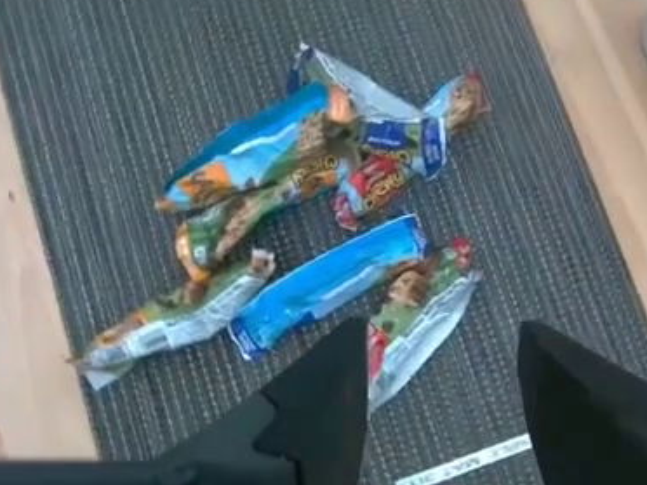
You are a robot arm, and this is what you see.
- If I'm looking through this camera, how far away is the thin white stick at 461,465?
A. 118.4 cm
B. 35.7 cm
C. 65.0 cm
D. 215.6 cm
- B.
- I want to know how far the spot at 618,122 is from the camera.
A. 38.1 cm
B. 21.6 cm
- A.
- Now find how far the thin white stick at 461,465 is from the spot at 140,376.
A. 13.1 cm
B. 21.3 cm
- B.
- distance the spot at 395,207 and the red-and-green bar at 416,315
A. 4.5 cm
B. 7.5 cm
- B.
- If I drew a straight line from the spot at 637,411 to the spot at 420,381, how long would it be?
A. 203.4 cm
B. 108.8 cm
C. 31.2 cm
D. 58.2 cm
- C.
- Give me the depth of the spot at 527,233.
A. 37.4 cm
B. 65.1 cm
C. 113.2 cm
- A.
